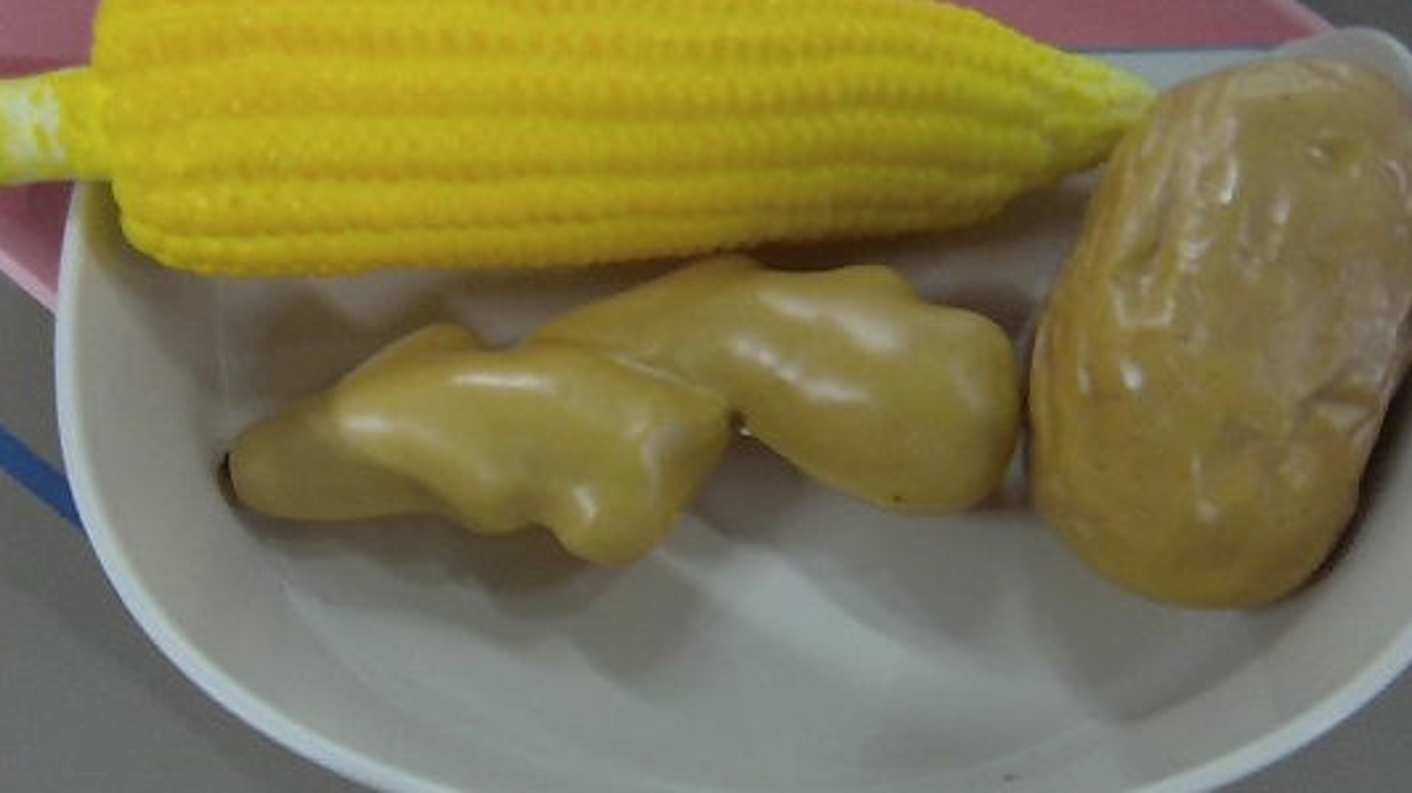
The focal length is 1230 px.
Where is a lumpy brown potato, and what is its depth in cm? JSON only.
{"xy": [1230, 327], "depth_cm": 16.7}
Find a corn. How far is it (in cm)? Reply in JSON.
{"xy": [287, 110], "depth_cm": 16.8}
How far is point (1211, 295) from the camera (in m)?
0.167
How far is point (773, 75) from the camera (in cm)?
18.0
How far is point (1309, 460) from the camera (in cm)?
17.0
